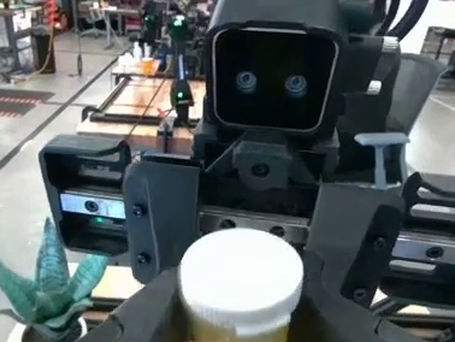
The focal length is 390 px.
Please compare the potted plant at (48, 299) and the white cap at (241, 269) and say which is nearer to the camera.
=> The white cap is closer to the camera.
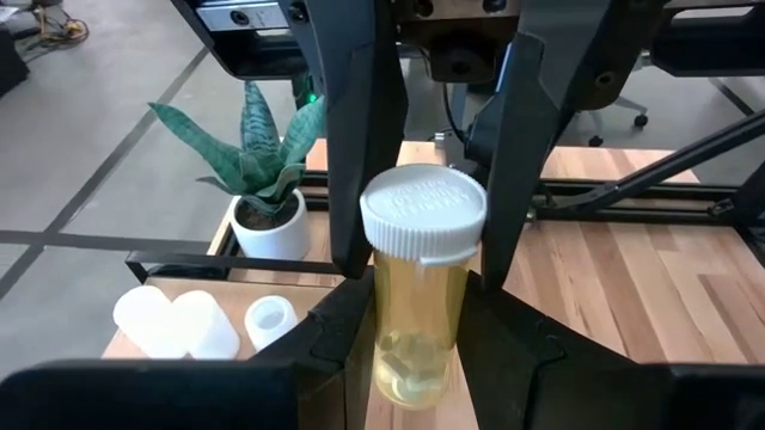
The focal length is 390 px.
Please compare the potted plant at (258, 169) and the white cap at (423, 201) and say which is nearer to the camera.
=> The white cap is closer to the camera.
